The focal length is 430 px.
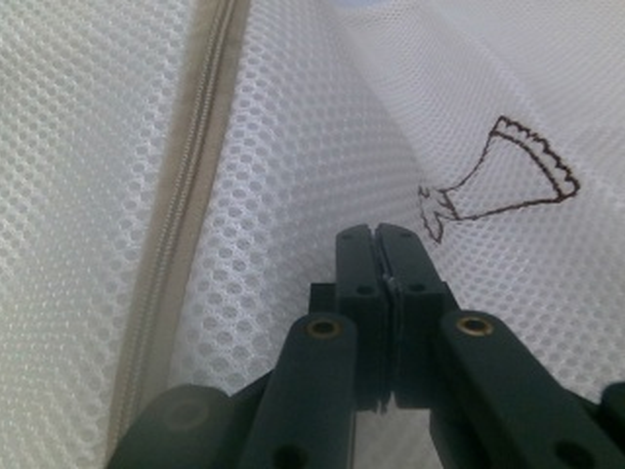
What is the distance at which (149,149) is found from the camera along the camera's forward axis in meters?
0.099

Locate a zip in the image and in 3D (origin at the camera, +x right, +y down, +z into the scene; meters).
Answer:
(184, 194), at (-0.028, -0.009, 0.096)

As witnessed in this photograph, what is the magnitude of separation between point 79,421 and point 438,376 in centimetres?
6.9

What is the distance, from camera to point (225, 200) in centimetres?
9.6

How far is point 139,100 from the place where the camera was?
10.2 cm

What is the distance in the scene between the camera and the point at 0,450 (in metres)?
0.089

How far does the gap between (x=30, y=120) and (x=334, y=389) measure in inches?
4.17

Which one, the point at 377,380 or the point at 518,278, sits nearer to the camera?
the point at 377,380

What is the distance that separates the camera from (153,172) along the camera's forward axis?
98mm

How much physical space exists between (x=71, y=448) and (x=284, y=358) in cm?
5.1

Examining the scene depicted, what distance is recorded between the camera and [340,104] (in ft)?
0.429

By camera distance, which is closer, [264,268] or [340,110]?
[264,268]

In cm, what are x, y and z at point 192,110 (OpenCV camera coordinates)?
(-2.7, -2.9, 9.9)

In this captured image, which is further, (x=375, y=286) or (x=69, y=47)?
(x=69, y=47)

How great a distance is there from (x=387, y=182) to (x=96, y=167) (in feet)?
0.285

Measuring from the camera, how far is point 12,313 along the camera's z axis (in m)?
0.100

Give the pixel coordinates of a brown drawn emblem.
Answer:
(506, 180)

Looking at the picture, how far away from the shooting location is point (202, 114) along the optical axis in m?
0.099

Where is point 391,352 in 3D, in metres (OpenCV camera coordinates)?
(0.015, 0.022, 0.079)
